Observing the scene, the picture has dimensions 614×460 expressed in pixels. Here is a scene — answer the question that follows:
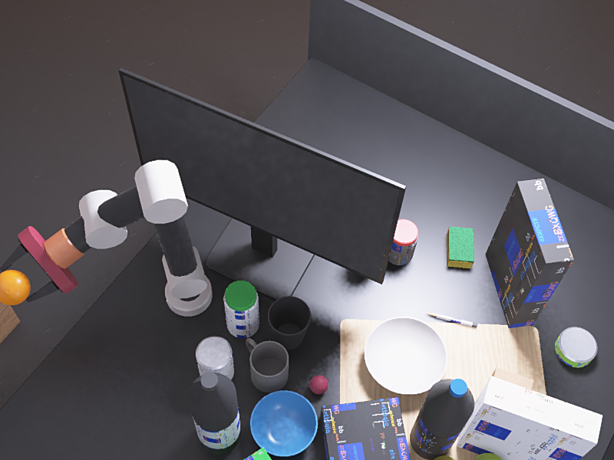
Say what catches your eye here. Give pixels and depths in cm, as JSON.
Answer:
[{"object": "pencil", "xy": [453, 320], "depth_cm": 185.7}, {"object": "bowl", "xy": [284, 423], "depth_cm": 172.8}]

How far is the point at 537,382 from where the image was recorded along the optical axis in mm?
1797

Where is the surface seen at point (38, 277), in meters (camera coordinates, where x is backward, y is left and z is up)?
(-2.673, 0.866, -0.155)

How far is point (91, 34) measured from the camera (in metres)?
3.227

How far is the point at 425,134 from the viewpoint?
2.138m

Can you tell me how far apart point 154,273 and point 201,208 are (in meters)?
0.202

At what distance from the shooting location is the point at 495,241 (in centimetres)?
187.5

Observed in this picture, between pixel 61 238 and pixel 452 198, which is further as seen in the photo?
pixel 452 198

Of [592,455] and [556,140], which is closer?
[592,455]

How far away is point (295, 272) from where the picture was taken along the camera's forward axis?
6.254 feet

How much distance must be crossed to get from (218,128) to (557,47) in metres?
2.120

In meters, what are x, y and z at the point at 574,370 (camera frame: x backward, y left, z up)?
(-1.814, -0.586, -0.309)

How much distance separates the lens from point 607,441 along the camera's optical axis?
1734mm

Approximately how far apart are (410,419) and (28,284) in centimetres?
82.5

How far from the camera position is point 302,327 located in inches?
71.62

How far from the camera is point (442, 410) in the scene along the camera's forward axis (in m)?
1.494

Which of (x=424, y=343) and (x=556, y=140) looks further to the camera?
(x=556, y=140)

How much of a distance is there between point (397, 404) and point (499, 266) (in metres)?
0.408
